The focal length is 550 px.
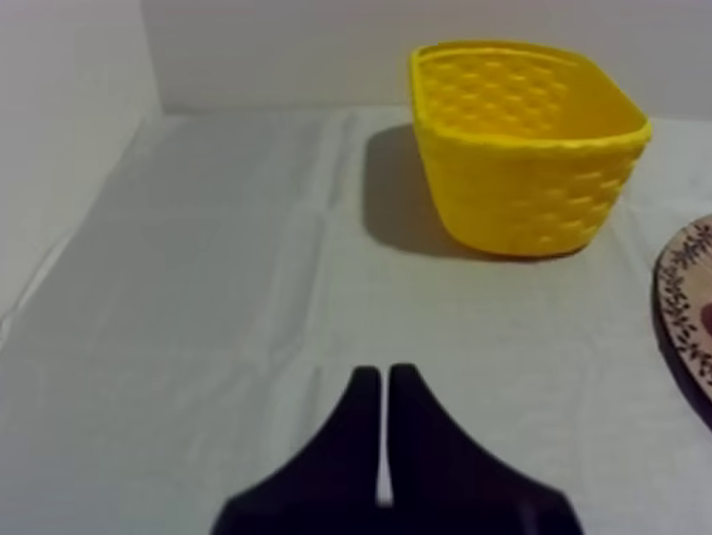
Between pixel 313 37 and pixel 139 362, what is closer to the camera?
pixel 139 362

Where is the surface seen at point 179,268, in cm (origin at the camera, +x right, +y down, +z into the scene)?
(-15.0, 0.0, 45.2)

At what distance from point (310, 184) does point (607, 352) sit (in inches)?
12.65

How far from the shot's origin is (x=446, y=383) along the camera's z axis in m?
0.346

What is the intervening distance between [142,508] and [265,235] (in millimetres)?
263

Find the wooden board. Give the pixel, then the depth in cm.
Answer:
[692, 292], 37.7 cm

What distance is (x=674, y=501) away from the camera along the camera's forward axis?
260mm

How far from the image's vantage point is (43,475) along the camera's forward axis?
297mm

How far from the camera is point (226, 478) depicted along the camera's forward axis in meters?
0.299

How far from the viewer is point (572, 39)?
1.964ft

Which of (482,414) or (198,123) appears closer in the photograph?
(482,414)

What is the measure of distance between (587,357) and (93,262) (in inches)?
16.64

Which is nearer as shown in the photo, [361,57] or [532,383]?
[532,383]

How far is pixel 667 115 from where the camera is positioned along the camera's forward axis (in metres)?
0.634

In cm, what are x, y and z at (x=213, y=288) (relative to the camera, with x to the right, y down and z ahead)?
(-11.3, 1.6, 42.9)

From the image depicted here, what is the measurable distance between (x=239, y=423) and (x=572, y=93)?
449mm

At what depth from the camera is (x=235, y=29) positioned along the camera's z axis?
2.072ft

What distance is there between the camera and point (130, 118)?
0.627m
